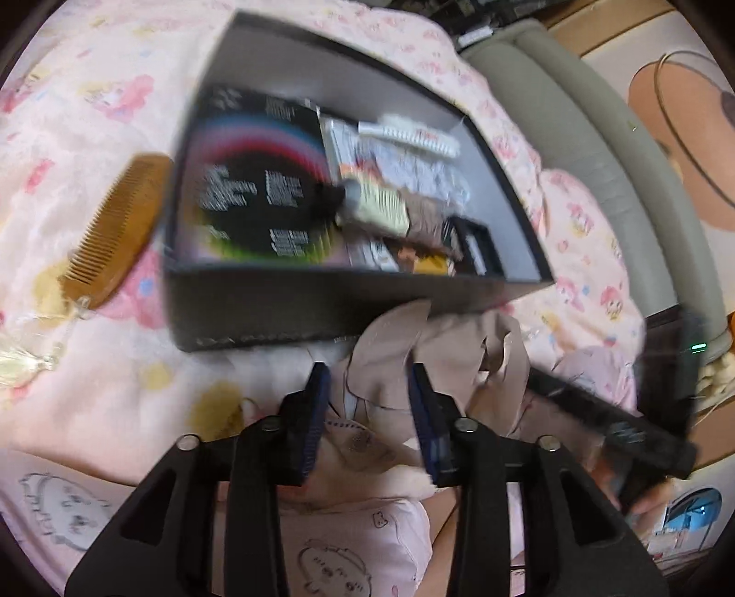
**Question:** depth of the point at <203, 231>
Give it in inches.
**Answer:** About 4.8 in from the camera.

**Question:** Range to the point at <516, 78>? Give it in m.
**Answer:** About 0.756 m from the camera.

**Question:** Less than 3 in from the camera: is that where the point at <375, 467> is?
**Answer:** No.

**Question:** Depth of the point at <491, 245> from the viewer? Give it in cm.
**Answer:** Close to 28.4 cm.

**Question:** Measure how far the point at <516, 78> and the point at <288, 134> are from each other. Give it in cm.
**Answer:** My estimate is 118.2 cm.

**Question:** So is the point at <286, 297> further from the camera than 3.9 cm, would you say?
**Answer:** Yes.

